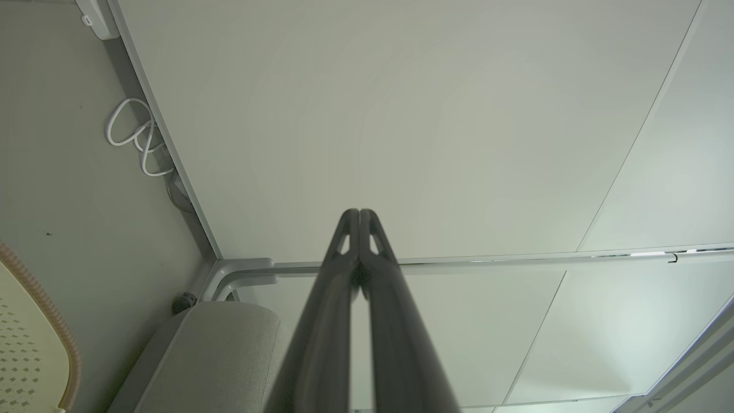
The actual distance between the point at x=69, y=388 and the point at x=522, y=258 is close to 1069 millimetres.
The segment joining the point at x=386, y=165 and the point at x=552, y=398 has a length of 1713 millimetres.
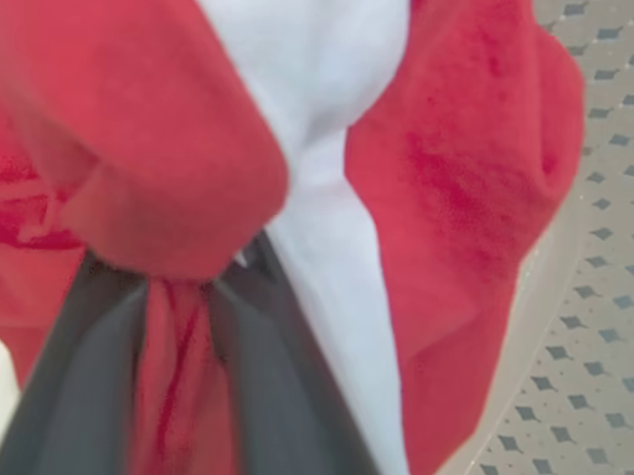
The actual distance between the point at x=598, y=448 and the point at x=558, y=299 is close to 56 millimetres.
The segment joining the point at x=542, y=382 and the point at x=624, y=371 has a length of 30 millimetres.
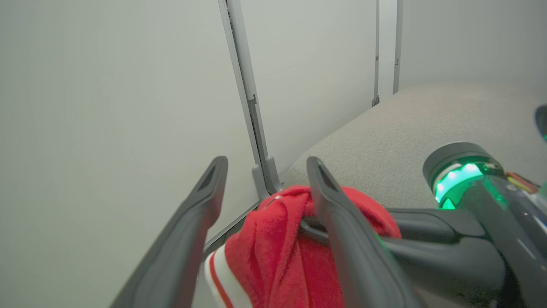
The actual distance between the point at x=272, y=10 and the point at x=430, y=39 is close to 913 millimetres.
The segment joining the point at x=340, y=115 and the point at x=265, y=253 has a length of 1201 millimetres.
